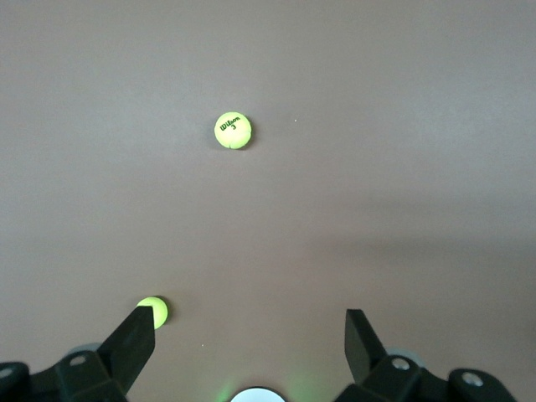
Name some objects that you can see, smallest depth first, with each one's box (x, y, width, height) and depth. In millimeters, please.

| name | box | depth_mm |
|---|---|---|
| yellow tennis ball | [214, 112, 37, 37] | 599 |
| white round object | [386, 347, 39, 21] | 714 |

